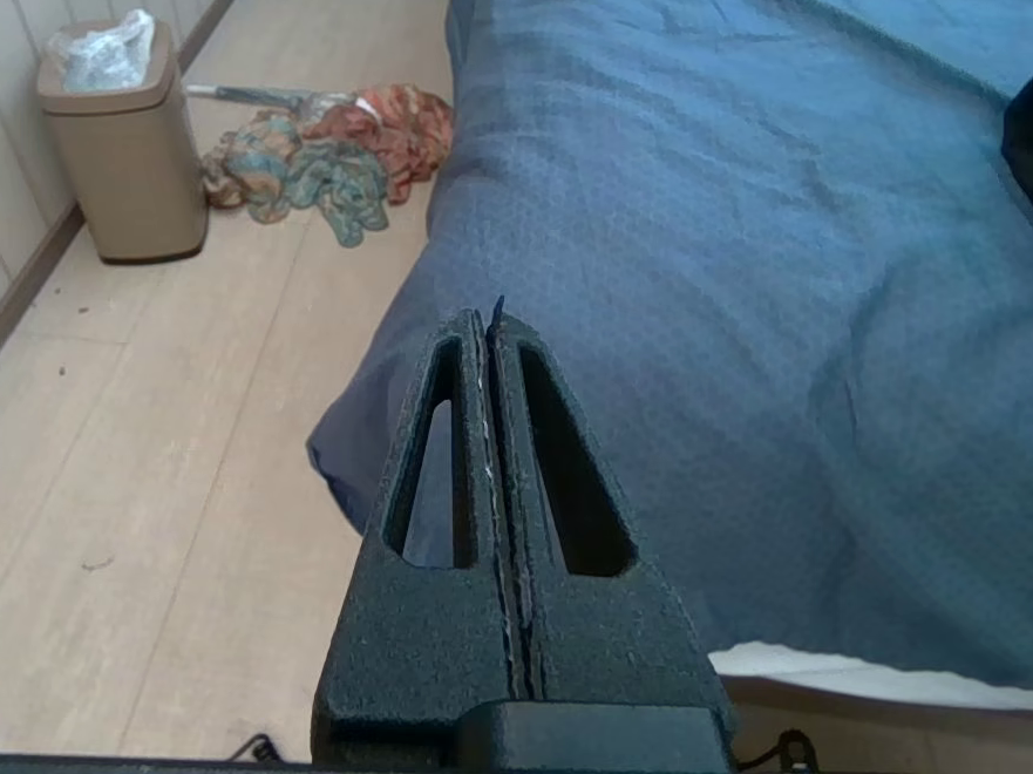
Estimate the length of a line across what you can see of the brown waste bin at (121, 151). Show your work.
Physical span ≈ 19.0 cm
Endpoints: (66, 166), (191, 134)
Apparent span = √((191 - 66)² + (166 - 134)²) = 129 px
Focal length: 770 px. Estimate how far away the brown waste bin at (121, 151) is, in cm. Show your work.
Depth = focal length · physical span / apparent span = 770 · 19.0 / 129 = 113.4 cm
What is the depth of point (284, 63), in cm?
161.7
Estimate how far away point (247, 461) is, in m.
1.044
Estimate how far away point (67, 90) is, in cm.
105.1
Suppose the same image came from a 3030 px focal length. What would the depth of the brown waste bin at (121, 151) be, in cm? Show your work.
Depth = focal length · physical span / apparent span = 3030 · 19.0 / 129 = 446.3 cm
